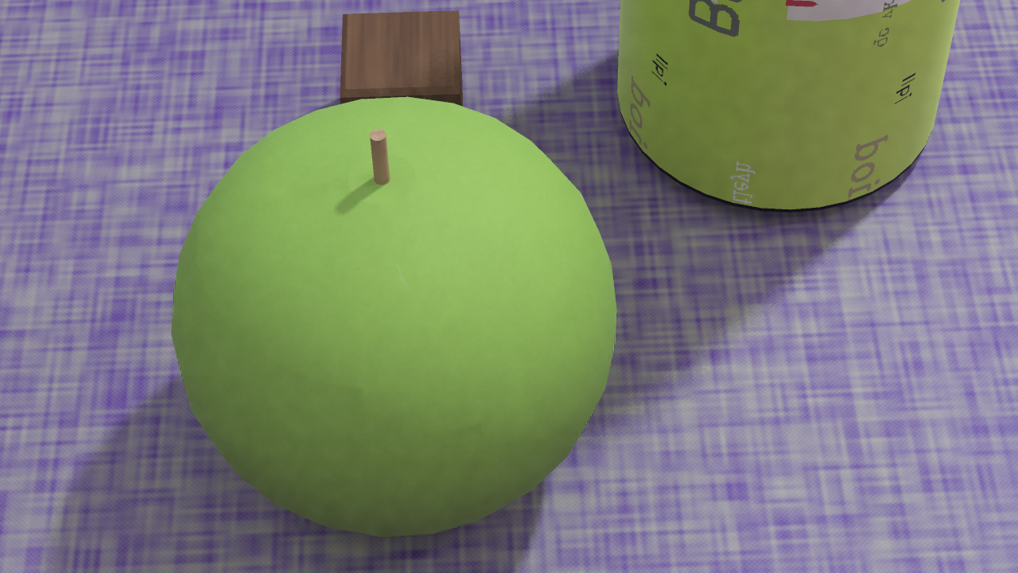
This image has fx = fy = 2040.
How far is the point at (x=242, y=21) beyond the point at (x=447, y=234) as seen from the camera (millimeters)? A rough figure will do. 129
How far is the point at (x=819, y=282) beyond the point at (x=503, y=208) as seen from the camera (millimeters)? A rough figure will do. 74
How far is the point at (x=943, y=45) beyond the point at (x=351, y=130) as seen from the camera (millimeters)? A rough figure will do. 58
